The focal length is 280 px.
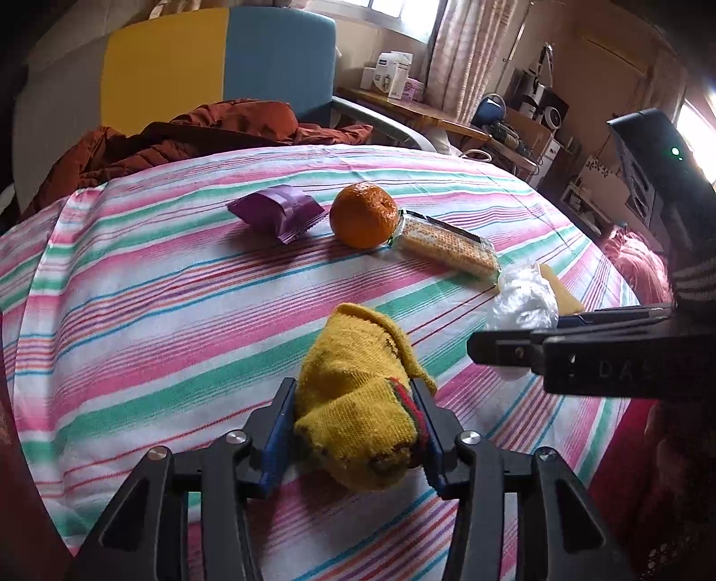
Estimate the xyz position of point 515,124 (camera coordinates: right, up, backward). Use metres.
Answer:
(1.259, 1.444, -1.469)

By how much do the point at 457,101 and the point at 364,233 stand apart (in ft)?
4.818

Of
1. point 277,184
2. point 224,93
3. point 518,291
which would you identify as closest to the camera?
point 518,291

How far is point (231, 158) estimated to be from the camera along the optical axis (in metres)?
0.270

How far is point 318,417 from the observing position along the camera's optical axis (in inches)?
3.69

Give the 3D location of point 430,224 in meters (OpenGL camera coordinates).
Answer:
(0.067, 0.075, -0.219)

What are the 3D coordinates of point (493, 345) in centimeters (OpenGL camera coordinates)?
(7.5, -1.8, -13.0)

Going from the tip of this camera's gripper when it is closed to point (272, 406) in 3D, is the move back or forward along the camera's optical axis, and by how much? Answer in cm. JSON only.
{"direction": "back", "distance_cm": 3.5}

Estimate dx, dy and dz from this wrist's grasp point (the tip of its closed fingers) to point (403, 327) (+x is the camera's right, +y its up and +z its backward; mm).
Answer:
(32, 25, -36)

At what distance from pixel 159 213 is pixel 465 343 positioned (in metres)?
0.262

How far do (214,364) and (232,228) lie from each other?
0.114m

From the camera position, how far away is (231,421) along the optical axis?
107 mm

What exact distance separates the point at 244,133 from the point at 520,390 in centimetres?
45.9

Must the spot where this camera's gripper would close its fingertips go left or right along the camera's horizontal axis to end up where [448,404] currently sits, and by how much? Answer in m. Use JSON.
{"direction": "right", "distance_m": 0.053}

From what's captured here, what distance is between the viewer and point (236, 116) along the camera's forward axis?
1.133ft

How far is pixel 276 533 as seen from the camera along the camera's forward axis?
0.080 m

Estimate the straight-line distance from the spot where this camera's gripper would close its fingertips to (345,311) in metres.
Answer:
0.035

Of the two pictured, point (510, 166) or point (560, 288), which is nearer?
point (560, 288)

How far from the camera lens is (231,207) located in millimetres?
178

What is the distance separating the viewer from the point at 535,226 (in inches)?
14.21

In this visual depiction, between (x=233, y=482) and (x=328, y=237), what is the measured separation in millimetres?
183

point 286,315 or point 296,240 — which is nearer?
point 286,315

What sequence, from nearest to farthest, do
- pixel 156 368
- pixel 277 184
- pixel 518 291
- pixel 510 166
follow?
pixel 156 368 < pixel 518 291 < pixel 277 184 < pixel 510 166

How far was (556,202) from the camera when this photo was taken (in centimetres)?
191.9

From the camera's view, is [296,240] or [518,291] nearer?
[518,291]

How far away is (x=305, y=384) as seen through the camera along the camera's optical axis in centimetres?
10.9

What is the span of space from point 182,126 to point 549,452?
526mm
